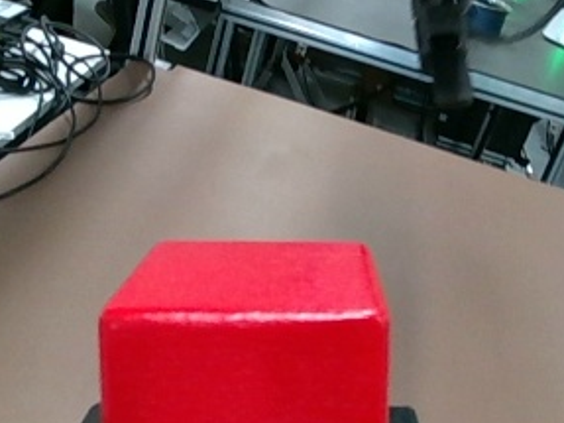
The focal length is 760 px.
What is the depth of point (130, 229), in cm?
87.3
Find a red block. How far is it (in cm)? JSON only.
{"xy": [242, 347], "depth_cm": 12.7}
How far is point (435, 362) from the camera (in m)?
0.80
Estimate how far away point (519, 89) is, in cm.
204.6
